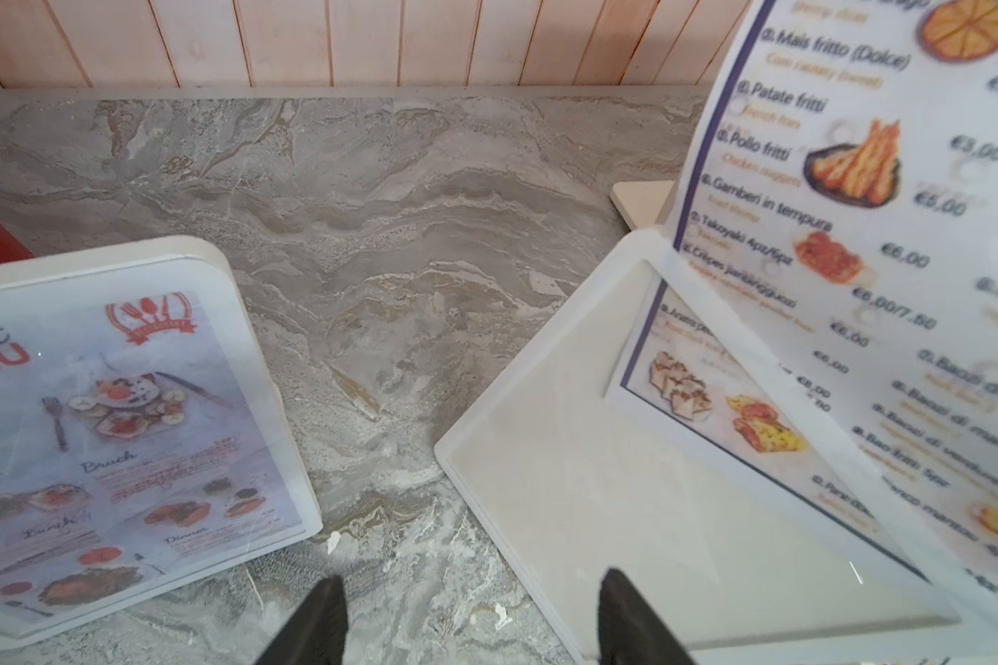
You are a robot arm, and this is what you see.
<question>side-to-side offset of the lifted menu sheet @ (x=932, y=193) from fingertips
[cm] Return JSON. Count left as positive.</question>
<answer>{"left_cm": -11.1}</answer>
<question>How far to the left or right of where the gripper is pointing is the menu holder @ (x=35, y=465) in cm? Return JSON. Use signs: + is left.</question>
<answer>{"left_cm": 14.8}</answer>
<question>Tell me the along-axis distance from the gripper's tips to the lifted menu sheet @ (x=932, y=193). [cm] Return JSON.</question>
<answer>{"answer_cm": 5.1}</answer>
<question>What's the vertical misalignment between the gripper heading and the lifted menu sheet @ (x=932, y=193), seen in the wrist cam in cm? Return JSON. Use signs: + is up.</question>
<answer>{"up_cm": 6.5}</answer>
<question>Advance the TCP 10 cm along its approach direction: would it remain short of the menu holder @ (x=35, y=465)? Return JSON.</question>
<answer>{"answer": false}</answer>
